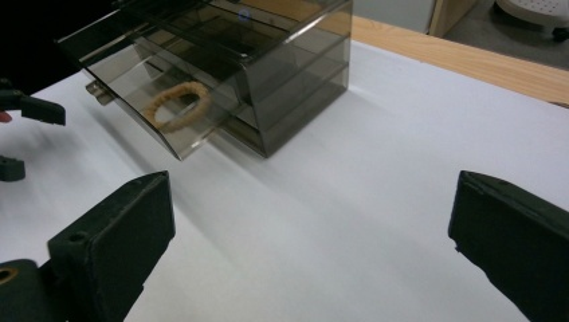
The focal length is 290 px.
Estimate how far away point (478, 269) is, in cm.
20.1
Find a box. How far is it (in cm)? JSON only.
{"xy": [269, 74], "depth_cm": 22.7}
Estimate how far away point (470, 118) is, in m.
0.290
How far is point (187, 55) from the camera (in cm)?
26.2
